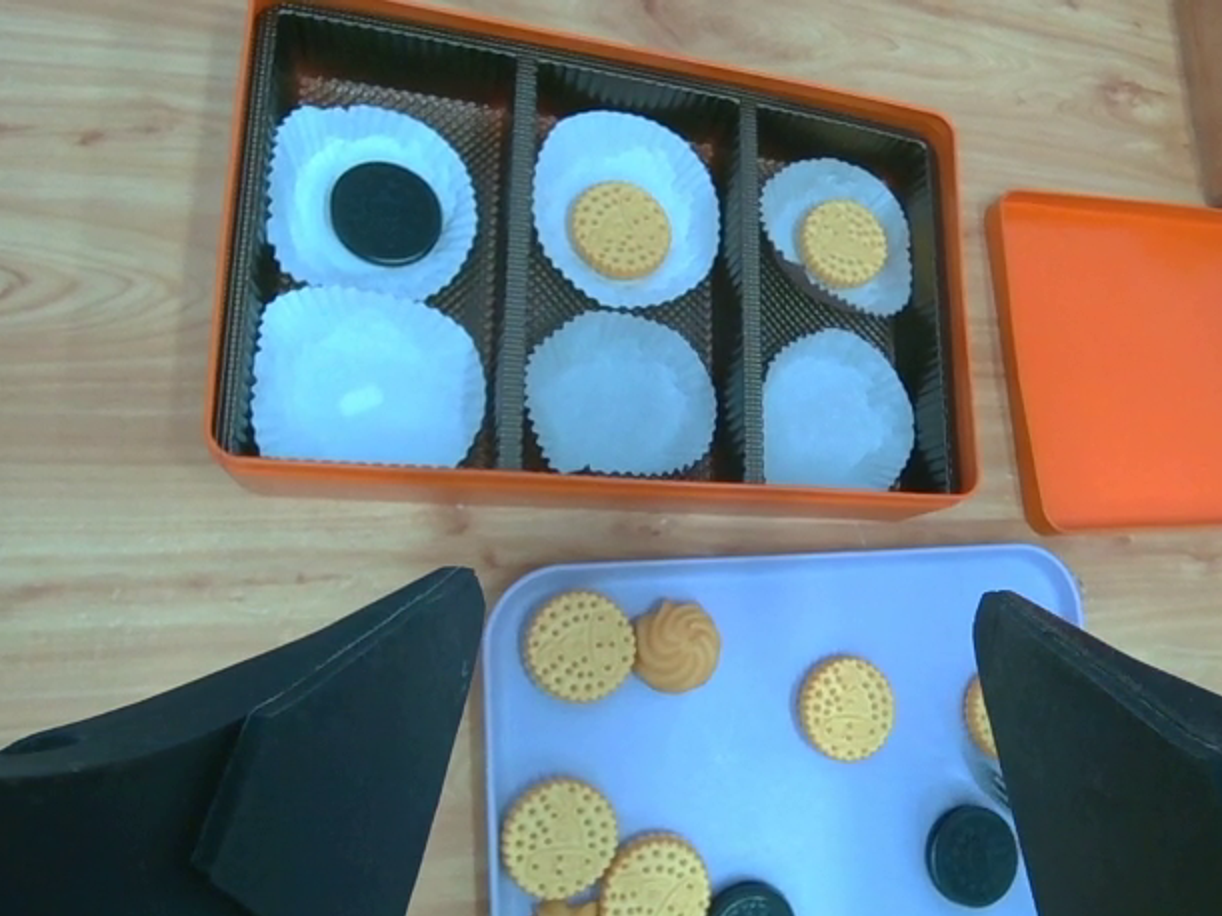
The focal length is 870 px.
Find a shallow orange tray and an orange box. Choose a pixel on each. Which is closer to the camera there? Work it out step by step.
Shallow orange tray: pixel (1209, 381), depth ≈ 53.6 cm
Orange box: pixel (485, 75), depth ≈ 38.3 cm
Depths: 38.3 < 53.6
Closer to the camera: orange box
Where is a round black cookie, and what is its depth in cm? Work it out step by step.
Location: (975, 845)
Opposite edges: (972, 807), (972, 907)
Size in the image = 907 - 807 = 100 px
Real size ≈ 4.6 cm
Depth = focal length * real size / size in the image = 870 * 4.6 / 100 = 40.0 cm
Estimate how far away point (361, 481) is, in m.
0.324
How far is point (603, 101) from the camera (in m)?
0.405
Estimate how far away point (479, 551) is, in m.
0.379
